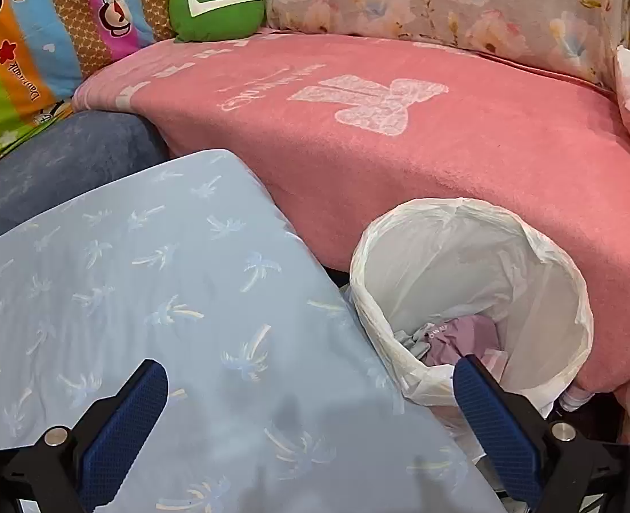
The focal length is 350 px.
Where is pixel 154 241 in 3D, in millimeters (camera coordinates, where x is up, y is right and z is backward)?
(18, -188, -381)

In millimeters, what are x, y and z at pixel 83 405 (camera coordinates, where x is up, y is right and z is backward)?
(-129, -201, -236)

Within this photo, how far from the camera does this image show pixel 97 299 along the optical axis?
0.321 m

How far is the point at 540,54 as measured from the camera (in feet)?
2.240

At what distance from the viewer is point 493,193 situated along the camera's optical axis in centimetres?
37.3

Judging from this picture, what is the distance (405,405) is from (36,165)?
887 mm

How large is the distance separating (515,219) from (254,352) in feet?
1.039

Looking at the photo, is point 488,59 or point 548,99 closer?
point 548,99

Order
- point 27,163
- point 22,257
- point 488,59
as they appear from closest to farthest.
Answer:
point 22,257 < point 27,163 < point 488,59

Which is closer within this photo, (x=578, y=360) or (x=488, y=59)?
(x=578, y=360)

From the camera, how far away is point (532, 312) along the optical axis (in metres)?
0.362

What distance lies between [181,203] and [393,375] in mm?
335

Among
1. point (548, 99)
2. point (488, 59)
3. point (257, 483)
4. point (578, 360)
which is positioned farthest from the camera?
point (488, 59)

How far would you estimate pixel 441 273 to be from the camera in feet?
1.448

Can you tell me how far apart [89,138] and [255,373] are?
0.739m

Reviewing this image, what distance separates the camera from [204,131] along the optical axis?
1.959 feet

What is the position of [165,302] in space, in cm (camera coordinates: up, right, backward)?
(-4.4, -14.5, -31.7)

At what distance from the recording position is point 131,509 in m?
0.179

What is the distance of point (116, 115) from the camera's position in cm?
73.6

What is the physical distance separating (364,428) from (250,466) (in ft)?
0.281

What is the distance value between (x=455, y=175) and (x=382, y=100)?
226 mm

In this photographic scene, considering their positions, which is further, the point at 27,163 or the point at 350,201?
the point at 27,163

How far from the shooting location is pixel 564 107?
54.7 centimetres
